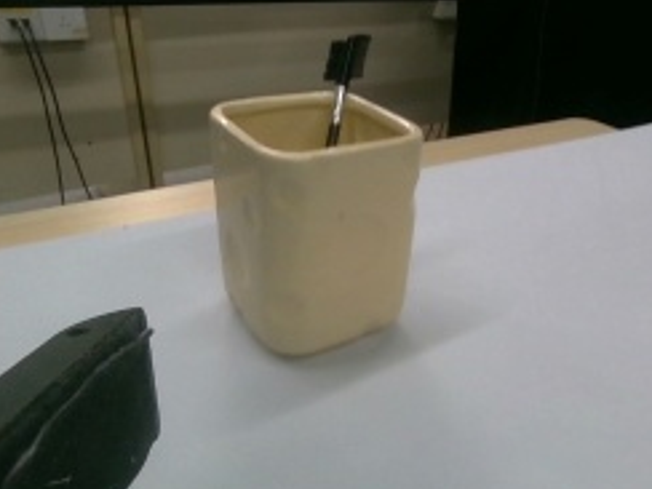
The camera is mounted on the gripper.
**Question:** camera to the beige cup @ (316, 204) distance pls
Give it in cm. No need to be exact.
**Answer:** 24

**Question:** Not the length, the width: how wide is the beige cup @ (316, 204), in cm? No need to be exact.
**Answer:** 9

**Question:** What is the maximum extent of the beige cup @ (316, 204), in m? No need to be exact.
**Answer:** 0.13

